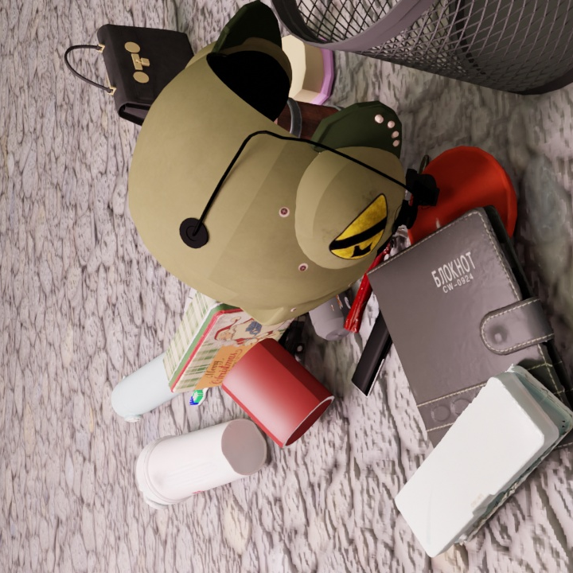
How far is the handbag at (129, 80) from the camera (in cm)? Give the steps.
Edges: (184, 33), (121, 117)
Real span parallel to the image plane ≈ 15.6 cm
Apparent span = √((184 − 121)² + (117 − 33)²) = 105 px
Focal length ≈ 730 px
Distance from the camera = focal length × real span ÷ apparent span = 730 × 15.6 ÷ 105 = 108.5 cm
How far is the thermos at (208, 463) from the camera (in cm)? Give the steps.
Edges: (136, 483), (263, 435)
Real span parallel to the image plane ≈ 18.1 cm
Apparent span = √((263 − 136)² + (483 − 435)²) = 136 px
Distance from the camera = focal length × real span ÷ apparent span = 730 × 18.1 ÷ 136 = 97.2 cm
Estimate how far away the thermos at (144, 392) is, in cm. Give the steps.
Edges: (113, 410), (168, 375)
Real span parallel to the image plane ≈ 9.8 cm
Apparent span = √((168 − 113)² + (410 − 375)²) = 65 px
Distance from the camera = focal length × real span ÷ apparent span = 730 × 9.8 ÷ 65 = 110.1 cm
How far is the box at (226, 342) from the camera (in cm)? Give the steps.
Edges: (186, 306), (282, 334)
Real span parallel to the image plane ≈ 11.6 cm
Apparent span = √((282 − 186)² + (334 − 306)²) = 100 px
Distance from the camera = focal length × real span ÷ apparent span = 730 × 11.6 ÷ 100 = 84.7 cm
